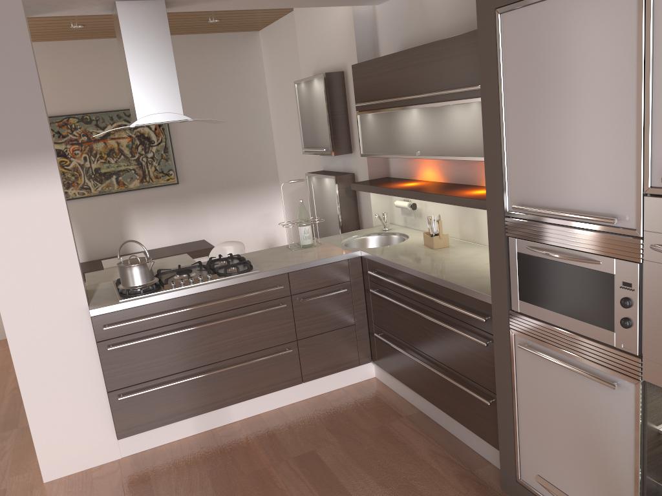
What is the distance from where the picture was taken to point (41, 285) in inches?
115

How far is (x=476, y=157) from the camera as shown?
277 cm

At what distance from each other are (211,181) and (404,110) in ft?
10.9

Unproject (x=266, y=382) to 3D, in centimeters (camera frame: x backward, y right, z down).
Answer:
(-345, -39, 81)

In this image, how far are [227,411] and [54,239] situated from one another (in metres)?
1.41

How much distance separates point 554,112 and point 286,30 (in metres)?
4.02

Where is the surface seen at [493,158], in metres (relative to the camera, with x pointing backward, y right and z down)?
(-2.23, 0.63, -0.35)

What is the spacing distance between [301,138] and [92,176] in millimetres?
2283

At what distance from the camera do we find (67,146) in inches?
216

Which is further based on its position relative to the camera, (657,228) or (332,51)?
(332,51)

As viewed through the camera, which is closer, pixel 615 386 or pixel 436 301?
pixel 615 386

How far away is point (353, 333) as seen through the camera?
365 centimetres

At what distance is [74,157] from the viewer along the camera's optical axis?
5532 millimetres

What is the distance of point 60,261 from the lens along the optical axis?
9.65 feet

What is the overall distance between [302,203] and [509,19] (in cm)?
199

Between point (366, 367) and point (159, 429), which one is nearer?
point (159, 429)

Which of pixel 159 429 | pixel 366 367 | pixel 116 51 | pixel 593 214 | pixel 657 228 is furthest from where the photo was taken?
pixel 116 51

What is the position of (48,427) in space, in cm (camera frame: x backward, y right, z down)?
(-305, -150, 96)

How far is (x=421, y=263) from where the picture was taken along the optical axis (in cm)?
312

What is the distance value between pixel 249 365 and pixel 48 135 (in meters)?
1.64

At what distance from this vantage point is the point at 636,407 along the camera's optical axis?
1.85 m

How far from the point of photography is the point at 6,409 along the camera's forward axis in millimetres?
4023

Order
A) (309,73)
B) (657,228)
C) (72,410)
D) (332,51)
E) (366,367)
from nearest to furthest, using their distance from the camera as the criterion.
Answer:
(657,228), (72,410), (366,367), (332,51), (309,73)
